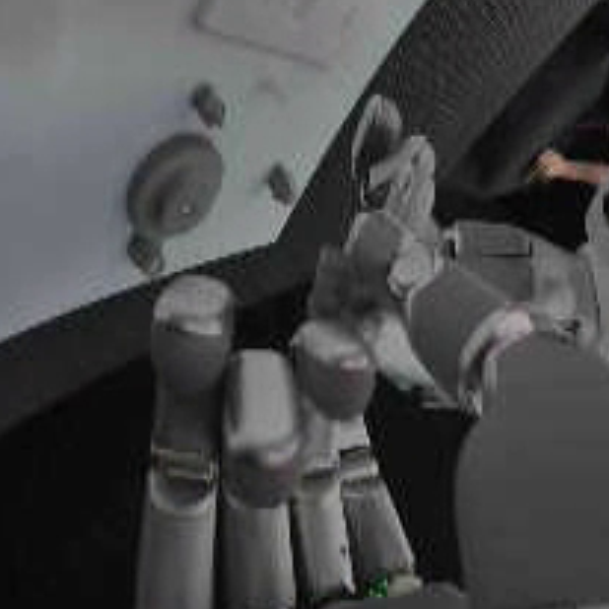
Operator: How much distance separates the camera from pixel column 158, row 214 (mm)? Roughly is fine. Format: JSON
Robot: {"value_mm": 231}
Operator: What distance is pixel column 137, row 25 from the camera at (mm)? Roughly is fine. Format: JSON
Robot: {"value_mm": 154}
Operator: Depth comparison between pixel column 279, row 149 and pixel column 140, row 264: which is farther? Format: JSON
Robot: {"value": "pixel column 279, row 149"}
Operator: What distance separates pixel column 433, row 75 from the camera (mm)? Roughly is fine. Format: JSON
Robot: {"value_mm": 357}
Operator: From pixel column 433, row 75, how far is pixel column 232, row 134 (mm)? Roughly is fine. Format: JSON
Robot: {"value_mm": 221}
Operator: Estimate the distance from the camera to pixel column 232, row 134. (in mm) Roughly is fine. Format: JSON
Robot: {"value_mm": 247}
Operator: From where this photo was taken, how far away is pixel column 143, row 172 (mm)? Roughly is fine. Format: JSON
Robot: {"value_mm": 216}
